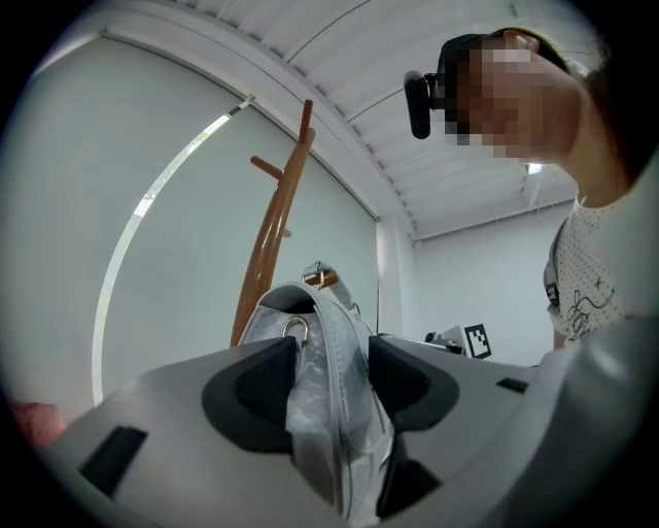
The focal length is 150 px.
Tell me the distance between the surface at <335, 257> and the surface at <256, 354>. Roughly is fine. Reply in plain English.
Best guess: 1.04 metres.
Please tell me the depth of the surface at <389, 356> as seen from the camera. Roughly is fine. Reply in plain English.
Roughly 0.07 metres.
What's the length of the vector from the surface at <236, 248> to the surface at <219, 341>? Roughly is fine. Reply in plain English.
0.38 metres or so.
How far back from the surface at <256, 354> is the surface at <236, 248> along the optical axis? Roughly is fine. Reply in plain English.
Something like 0.53 metres.
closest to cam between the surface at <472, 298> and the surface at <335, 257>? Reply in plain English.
Looks like the surface at <335, 257>.
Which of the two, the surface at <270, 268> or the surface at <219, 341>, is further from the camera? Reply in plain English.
The surface at <219, 341>, by depth.
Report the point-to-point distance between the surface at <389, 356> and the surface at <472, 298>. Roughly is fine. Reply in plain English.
The distance is about 2.54 metres.
